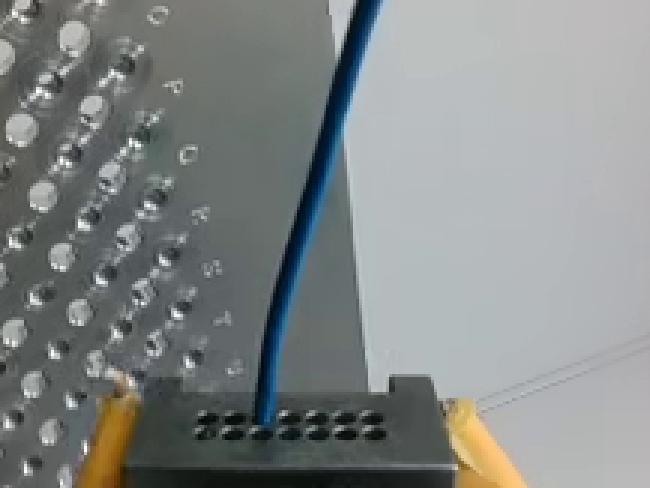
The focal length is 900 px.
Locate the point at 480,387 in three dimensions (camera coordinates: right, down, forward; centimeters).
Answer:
(22.6, 20.9, 131.1)

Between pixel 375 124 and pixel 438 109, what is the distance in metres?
0.082

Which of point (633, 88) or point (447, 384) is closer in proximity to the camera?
point (633, 88)

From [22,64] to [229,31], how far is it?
5.6 cm

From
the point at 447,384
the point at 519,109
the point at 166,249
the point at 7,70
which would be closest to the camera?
the point at 7,70

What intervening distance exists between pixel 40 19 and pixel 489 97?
0.930m

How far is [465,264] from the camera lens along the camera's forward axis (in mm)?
1208

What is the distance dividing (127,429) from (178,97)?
151mm

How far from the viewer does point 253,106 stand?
26.4 centimetres

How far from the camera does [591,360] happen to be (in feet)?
4.505

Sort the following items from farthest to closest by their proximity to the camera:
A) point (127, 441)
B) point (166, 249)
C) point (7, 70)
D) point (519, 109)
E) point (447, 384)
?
point (447, 384) → point (519, 109) → point (166, 249) → point (7, 70) → point (127, 441)

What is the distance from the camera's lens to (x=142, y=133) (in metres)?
0.254

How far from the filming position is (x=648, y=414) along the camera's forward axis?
49.67 inches

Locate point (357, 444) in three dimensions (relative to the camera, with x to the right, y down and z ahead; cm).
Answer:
(0.4, 2.5, 11.2)

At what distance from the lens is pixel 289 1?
0.836ft

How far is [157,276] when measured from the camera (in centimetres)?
27.5

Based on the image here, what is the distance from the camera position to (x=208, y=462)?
0.107m

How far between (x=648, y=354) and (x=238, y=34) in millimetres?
1249

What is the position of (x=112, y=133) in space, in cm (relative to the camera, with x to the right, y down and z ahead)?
(-5.9, -3.1, 25.0)

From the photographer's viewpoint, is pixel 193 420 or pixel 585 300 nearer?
pixel 193 420

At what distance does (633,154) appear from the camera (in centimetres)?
124.1

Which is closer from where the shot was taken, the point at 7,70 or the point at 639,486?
the point at 7,70
